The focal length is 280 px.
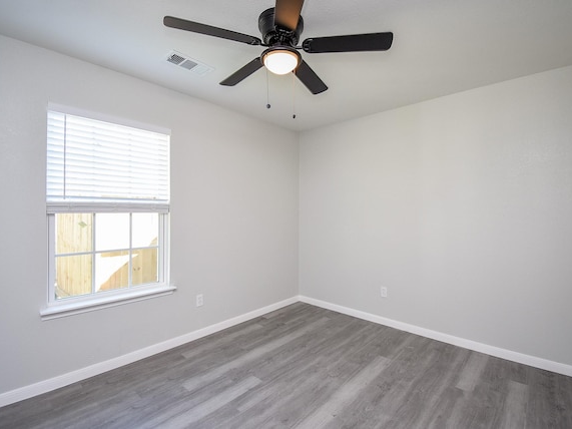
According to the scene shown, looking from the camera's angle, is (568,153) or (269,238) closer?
(568,153)

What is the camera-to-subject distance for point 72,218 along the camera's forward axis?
2370 mm

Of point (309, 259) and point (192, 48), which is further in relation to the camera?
point (309, 259)

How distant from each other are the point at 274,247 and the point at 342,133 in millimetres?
1826

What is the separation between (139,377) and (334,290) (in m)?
2.47

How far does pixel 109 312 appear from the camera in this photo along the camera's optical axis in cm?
248

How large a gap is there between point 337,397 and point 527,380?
160 cm

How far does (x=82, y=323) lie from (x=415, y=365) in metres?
2.87

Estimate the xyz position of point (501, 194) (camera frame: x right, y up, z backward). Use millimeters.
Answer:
(2031, 185, -2575)

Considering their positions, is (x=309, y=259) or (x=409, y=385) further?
(x=309, y=259)

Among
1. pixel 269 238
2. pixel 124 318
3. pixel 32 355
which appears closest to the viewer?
pixel 32 355

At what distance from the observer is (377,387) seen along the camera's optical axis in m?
2.20

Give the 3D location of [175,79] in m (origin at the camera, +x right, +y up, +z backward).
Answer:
(-1.02, 1.25, -2.64)

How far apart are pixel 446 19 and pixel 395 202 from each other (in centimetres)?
192

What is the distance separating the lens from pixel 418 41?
1.99 meters

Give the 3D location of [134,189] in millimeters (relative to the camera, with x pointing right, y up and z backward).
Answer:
(-1407, 230, -2661)

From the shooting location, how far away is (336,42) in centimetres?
155

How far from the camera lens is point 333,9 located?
5.57 ft

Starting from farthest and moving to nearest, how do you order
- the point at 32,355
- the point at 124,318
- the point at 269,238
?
the point at 269,238 > the point at 124,318 > the point at 32,355

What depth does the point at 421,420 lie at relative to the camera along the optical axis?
1.84 metres

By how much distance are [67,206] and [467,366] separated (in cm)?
365

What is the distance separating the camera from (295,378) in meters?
2.33

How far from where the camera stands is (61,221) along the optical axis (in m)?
2.31
